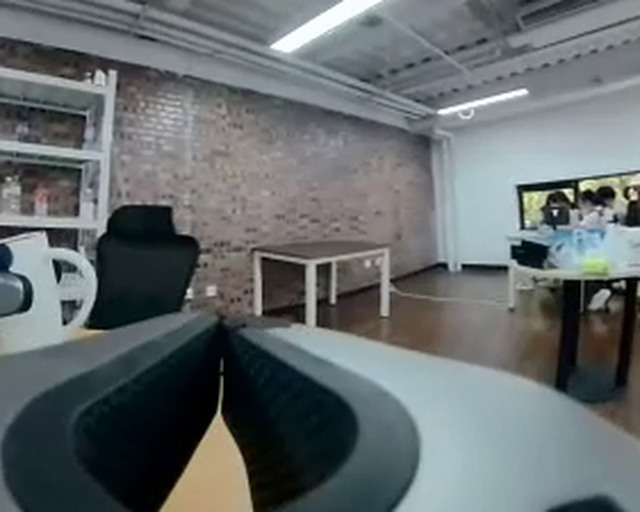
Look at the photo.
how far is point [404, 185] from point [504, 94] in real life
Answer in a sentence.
Going straight from point [504, 94] to point [404, 185] covers 2016 mm.
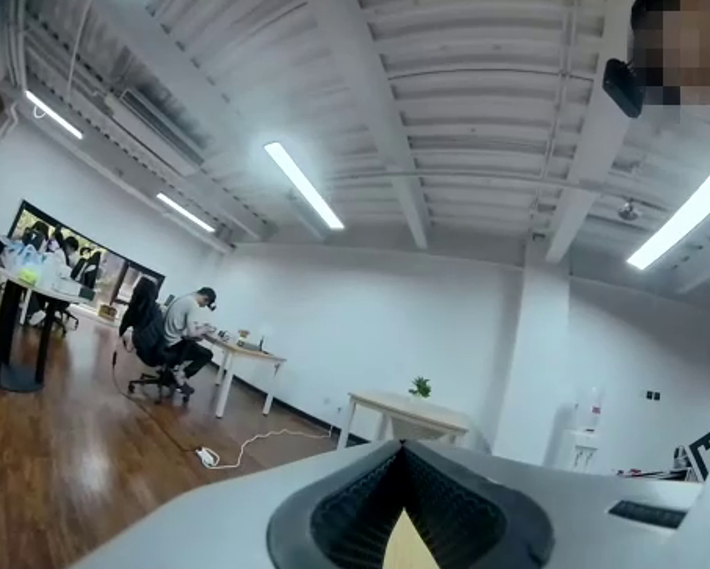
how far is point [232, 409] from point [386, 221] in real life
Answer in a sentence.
Going straight from point [386, 221] to point [232, 409] covers 3206 mm.
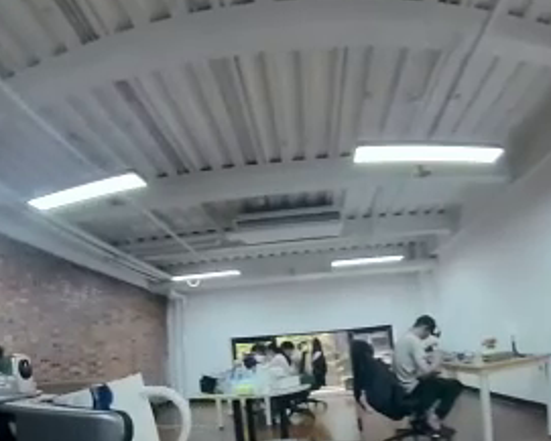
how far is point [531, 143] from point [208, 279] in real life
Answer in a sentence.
Going straight from point [208, 279] to point [531, 143] covers 5198 mm.
